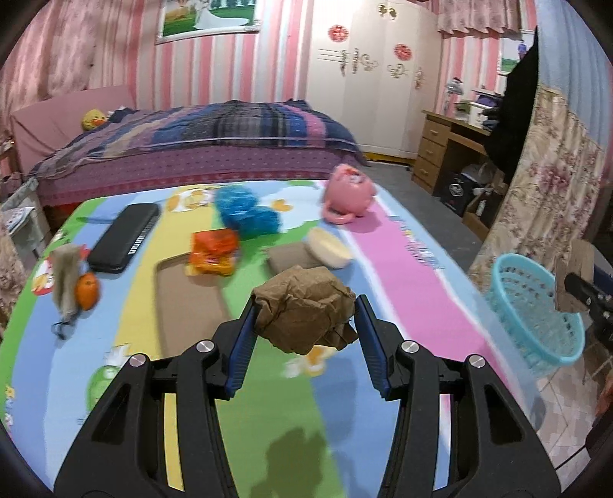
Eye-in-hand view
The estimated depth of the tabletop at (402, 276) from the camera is eleven inches.
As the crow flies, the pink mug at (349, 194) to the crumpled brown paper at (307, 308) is eleven inches.
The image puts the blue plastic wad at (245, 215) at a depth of eleven inches.
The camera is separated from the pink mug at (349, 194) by fourteen inches.
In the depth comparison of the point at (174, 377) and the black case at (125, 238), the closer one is the point at (174, 377).
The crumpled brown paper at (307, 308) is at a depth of four inches.
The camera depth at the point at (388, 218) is fifteen inches.
